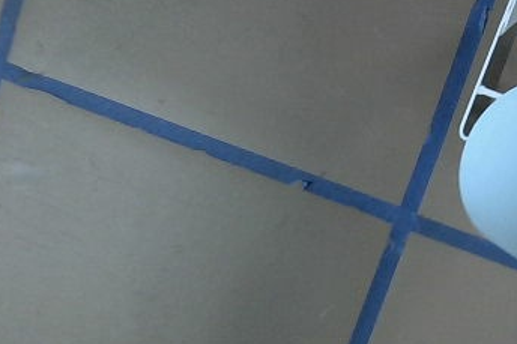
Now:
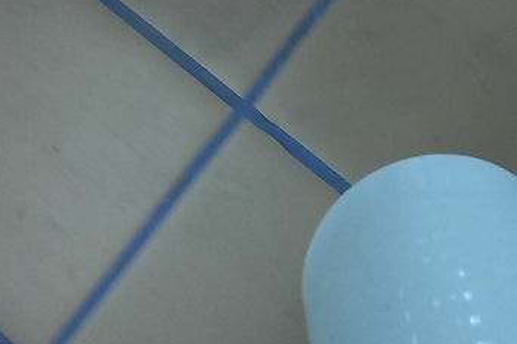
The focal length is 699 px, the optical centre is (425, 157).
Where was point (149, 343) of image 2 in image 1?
out of view
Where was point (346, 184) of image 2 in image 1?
[155, 119]
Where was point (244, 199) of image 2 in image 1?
[40, 179]
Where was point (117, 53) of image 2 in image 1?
out of view
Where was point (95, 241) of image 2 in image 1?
out of view
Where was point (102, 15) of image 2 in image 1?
out of view
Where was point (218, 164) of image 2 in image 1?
out of view
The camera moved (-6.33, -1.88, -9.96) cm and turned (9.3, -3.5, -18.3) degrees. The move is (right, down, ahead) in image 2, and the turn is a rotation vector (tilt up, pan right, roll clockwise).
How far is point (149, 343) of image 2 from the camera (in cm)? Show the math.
In image 1: out of view, so can't triangulate
Depth by eye ~ 48.9 cm
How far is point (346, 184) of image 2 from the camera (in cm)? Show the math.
In image 1: (155, 119)
Lens distortion: small
Without the rotation = (155, 119) rotated by (-9.3, 3.5, 18.3) degrees = (211, 156)
Shift in x = 211 - 346 = -135 px
Pixels from centre = 211 - 425 = -214 px
Depth = (focal length * move right - pixels from centre * move ahead) / shift = (699 * (-6.33) - (-214) * (-9.96)) / (-135) = (-4424.67 - 2131.44) / (-135) = -6556.11 / (-135) = 48.6 cm
